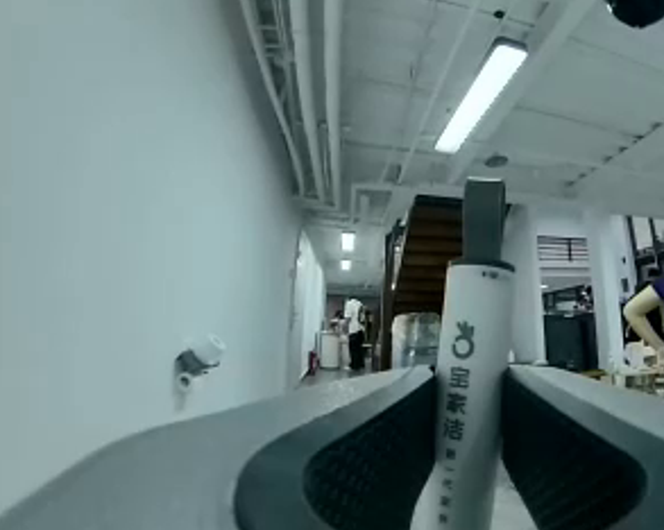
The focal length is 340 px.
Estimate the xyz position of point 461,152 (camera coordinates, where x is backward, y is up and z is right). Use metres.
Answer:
(-2.819, 1.006, 1.113)

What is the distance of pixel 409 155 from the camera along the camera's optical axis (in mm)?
3057

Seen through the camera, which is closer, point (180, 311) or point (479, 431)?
point (479, 431)

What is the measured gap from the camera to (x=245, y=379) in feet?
8.531

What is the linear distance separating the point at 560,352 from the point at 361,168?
309.6cm

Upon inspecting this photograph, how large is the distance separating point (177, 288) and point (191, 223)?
0.965 feet

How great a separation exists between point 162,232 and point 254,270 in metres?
1.424

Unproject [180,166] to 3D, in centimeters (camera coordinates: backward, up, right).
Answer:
(-144.1, 37.7, -64.0)

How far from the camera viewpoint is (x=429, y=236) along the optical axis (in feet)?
14.494

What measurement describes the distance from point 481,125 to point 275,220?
2.024m

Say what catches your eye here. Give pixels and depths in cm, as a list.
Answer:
- toilet brush (458, 309): 10.9 cm

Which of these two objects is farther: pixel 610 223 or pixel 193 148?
pixel 610 223

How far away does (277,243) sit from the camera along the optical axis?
11.369ft

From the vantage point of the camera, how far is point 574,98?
195.7cm

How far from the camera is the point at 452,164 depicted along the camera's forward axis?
315.2 centimetres

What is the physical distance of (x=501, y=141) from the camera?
2797 mm

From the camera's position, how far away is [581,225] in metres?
3.509

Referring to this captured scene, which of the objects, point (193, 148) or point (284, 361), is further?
point (284, 361)
